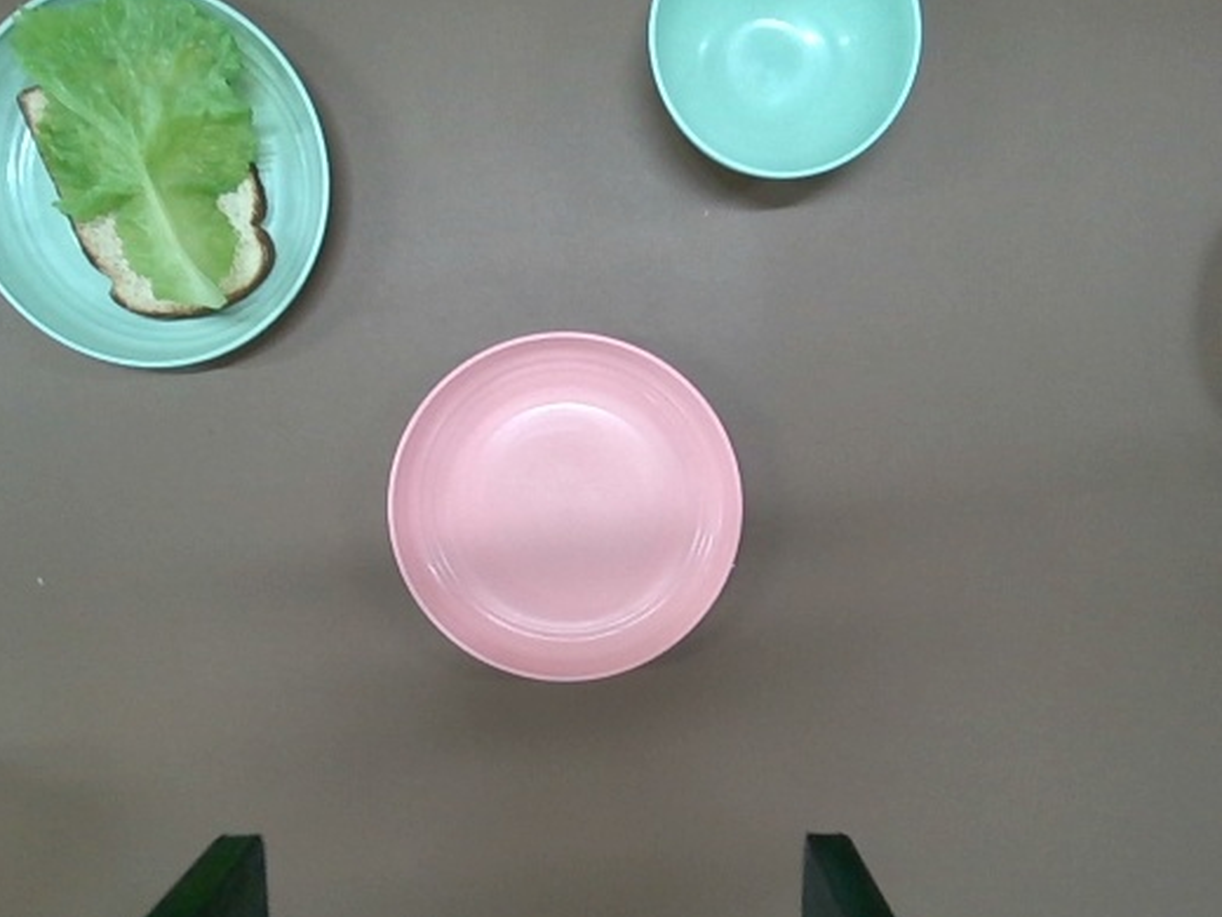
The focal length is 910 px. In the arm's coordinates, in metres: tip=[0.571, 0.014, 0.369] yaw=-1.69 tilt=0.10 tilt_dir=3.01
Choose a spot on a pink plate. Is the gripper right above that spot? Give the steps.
Pink plate: at (565, 483)
Spot straight below the gripper: (577, 499)
Gap right in the picture ≈ -0.007 m
Gap up in the picture ≈ 0.009 m
Picture right, in the arm's axes = (cos(yaw), sin(yaw)) = (cos(-1.69), sin(-1.69)) = (-0.119, -0.993)
Picture up, in the arm's axes = (-sin(yaw), cos(yaw)) = (0.993, -0.119)
Move = gap right × picture right + gap up × picture up = -0.007 × (-0.119, -0.993) + 0.009 × (0.993, -0.119) = (0.010, 0.006) m
New position = tip + move = (0.571, 0.014) + (0.010, 0.006) = (0.581, 0.020) m
Distance to move = √(0.010² + 0.006²) = 0.012 m
Lined up (within 0.02 m)? 0.012 < 0.02, so yes
